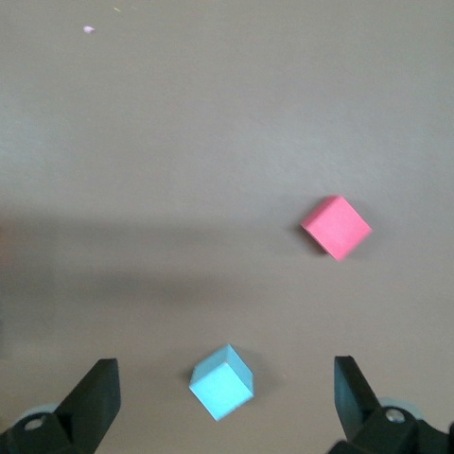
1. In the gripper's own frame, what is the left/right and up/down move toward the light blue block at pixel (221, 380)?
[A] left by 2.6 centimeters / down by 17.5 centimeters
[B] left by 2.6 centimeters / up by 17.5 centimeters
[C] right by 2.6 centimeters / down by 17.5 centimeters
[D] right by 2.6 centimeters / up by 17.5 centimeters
A
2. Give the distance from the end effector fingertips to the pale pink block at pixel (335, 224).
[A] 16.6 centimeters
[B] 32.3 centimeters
B
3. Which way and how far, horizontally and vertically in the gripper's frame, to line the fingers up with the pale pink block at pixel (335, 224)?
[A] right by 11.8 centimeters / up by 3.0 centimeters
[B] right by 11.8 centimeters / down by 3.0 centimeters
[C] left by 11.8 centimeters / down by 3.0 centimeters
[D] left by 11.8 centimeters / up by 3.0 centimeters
A
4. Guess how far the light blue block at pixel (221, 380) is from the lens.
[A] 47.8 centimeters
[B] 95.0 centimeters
A
